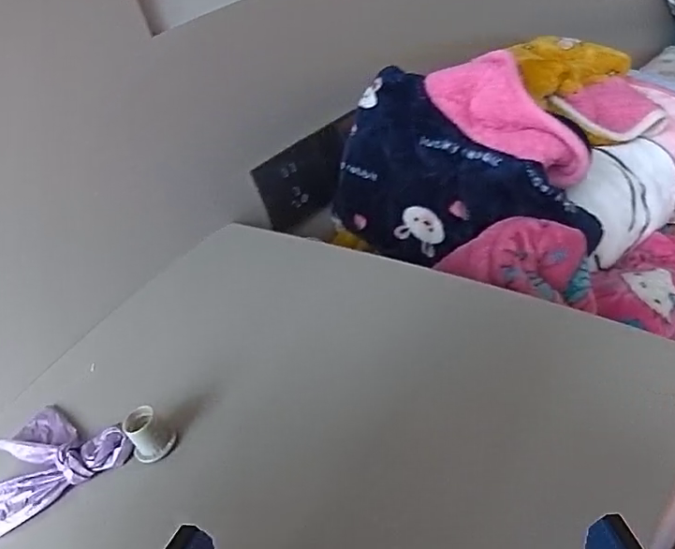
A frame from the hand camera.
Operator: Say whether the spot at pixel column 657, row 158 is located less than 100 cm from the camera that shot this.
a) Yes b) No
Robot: a) Yes
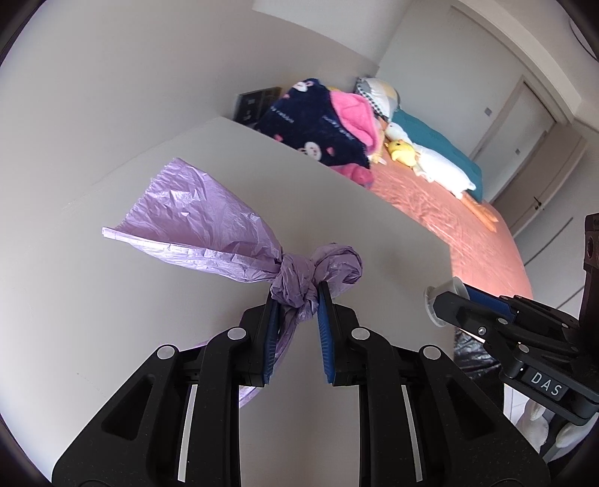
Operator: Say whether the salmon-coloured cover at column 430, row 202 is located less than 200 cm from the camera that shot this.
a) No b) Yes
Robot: b) Yes
